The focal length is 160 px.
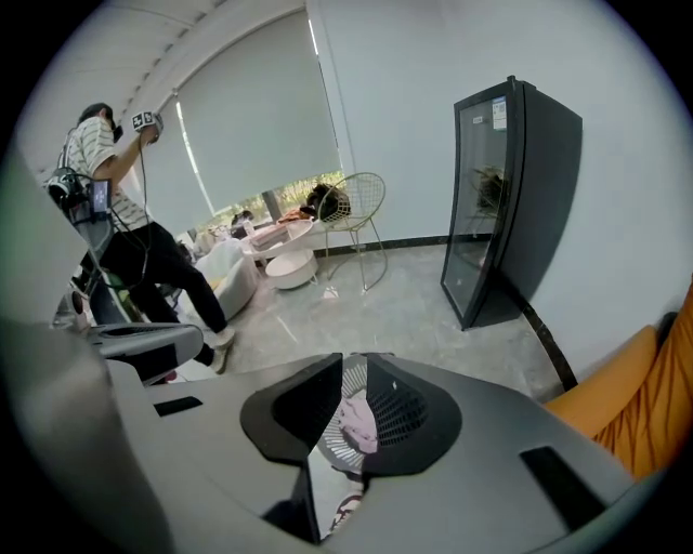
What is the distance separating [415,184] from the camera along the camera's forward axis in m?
1.174

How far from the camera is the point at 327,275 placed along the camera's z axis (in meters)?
1.392

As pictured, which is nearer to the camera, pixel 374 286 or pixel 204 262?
pixel 374 286

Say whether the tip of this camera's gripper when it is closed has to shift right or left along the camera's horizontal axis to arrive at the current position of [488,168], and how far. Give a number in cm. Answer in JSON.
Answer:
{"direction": "right", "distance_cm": 47.1}

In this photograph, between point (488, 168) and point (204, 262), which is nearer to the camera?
point (488, 168)

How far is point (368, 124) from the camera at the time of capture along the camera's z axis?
3.107ft

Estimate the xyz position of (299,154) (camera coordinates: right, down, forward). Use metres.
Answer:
(-0.491, -1.077, 1.218)

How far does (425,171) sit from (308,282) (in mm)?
1319

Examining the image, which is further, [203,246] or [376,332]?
[203,246]

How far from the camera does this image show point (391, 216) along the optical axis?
1.370 metres

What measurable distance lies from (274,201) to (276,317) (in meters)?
1.255

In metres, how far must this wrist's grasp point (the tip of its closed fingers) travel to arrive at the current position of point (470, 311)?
0.809

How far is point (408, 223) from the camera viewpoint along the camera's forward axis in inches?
54.59

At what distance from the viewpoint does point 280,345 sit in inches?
35.72

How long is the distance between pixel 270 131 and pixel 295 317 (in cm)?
161.8

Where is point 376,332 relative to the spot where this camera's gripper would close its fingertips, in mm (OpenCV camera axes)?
(126, 266, 766)

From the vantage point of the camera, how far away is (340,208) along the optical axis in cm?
129.3

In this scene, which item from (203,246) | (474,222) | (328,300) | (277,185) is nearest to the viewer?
(474,222)

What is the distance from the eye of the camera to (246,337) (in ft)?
3.270

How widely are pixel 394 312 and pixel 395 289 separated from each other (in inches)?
7.91

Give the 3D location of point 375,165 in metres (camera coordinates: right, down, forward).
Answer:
(0.159, -0.858, 1.127)

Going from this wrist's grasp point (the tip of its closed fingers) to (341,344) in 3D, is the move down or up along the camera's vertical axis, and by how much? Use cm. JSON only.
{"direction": "down", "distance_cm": 32.7}

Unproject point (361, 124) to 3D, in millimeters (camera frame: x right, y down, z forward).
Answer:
(47, -1107, 952)

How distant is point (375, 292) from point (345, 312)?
24.7 centimetres

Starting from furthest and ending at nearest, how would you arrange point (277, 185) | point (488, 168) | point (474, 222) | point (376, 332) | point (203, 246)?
point (203, 246)
point (277, 185)
point (376, 332)
point (474, 222)
point (488, 168)

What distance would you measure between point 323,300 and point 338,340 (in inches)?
14.30

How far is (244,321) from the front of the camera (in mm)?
1114
